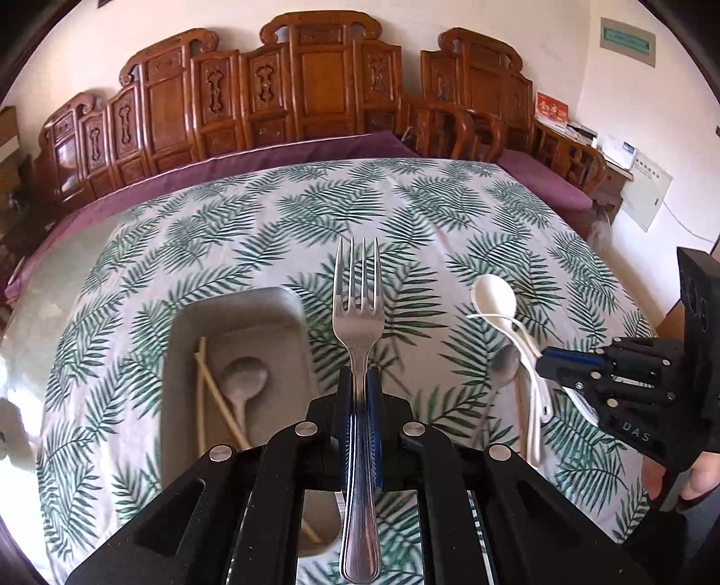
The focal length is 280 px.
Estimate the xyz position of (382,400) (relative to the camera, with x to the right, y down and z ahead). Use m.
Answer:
(0.008, 0.034, 0.096)

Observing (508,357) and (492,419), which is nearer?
(492,419)

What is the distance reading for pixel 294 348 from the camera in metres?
0.253

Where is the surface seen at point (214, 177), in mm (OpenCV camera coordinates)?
(-496, -440, 782)

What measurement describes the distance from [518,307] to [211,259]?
40.4 cm

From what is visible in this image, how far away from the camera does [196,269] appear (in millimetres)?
325

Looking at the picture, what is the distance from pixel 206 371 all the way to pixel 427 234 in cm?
33.2

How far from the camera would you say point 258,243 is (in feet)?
1.169

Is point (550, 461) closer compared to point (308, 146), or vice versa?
point (550, 461)

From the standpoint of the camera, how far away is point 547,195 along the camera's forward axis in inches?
31.08

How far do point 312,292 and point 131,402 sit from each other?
0.240 m

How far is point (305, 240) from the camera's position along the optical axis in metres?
0.363

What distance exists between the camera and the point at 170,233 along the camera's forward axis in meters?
0.384

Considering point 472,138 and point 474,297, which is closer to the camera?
point 474,297

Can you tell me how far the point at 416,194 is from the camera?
46.4 cm

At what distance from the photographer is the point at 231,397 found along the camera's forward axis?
0.215 metres

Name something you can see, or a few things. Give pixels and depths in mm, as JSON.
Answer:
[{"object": "spoon", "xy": [245, 383], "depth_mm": 224}, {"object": "metal fork", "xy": [358, 315], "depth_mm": 146}, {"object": "grey bin", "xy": [234, 315], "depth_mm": 242}, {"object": "leaf-print tablecloth", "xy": [450, 211], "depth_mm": 431}]

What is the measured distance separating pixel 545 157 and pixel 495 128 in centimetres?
78.0
